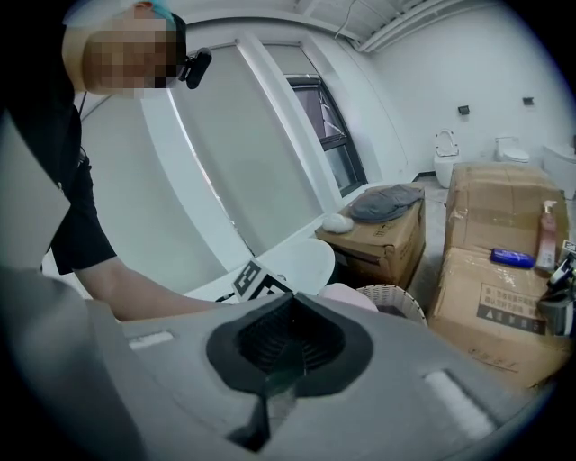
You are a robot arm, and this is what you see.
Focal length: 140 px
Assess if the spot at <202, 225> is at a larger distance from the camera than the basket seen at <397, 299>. yes
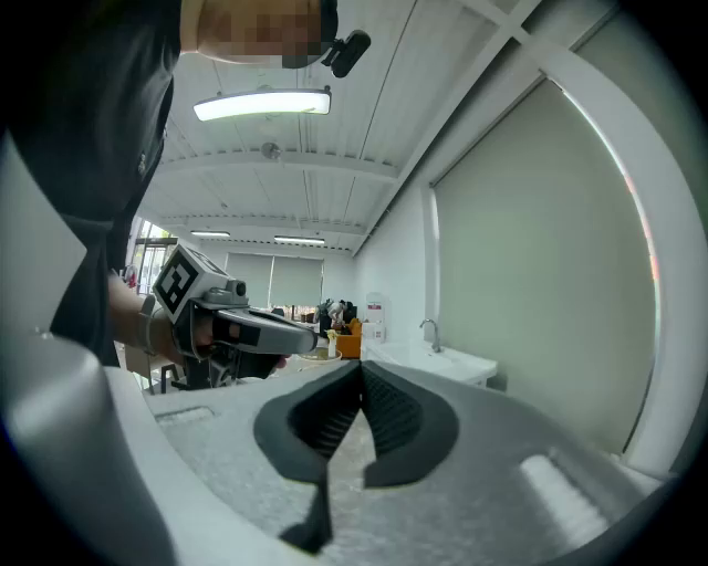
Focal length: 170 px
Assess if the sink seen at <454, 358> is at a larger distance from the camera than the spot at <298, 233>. no
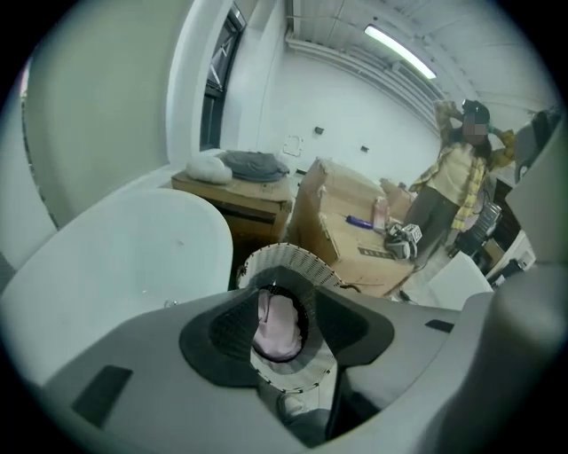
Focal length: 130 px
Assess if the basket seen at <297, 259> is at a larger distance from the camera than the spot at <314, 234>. no
